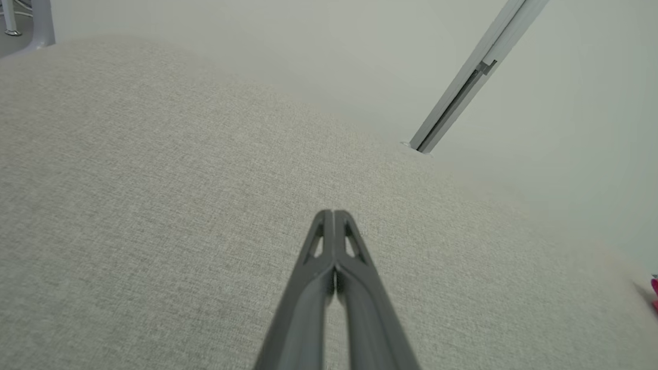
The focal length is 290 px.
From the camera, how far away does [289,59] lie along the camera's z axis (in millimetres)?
707

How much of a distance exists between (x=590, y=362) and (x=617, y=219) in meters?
0.870

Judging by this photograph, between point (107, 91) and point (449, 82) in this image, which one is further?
point (449, 82)

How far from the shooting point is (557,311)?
0.906 ft

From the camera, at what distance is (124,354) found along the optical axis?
0.133 m

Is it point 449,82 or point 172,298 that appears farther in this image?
point 449,82

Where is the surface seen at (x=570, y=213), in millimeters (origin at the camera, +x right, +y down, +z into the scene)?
(738, 88, 839)

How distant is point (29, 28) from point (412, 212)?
1.069m

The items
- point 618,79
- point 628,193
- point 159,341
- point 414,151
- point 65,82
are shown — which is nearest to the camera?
point 159,341

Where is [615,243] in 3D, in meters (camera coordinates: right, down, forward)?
(0.942, 0.192, 0.877)

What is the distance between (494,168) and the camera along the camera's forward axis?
794mm

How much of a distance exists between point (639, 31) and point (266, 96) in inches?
30.90

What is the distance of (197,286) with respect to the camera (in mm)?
167

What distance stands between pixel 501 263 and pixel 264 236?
0.249 meters

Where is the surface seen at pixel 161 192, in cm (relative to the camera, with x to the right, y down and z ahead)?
(-11.5, 0.5, 20.4)

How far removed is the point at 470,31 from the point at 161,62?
601 millimetres

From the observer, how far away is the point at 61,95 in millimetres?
243

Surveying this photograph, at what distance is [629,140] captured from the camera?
68.9cm

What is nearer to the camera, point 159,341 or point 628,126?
point 159,341

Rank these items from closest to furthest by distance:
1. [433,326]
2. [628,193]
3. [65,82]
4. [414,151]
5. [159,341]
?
[159,341]
[433,326]
[65,82]
[414,151]
[628,193]

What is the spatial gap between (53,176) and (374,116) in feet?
2.191

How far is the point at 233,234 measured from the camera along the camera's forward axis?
0.200m

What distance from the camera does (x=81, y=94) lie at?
254 millimetres
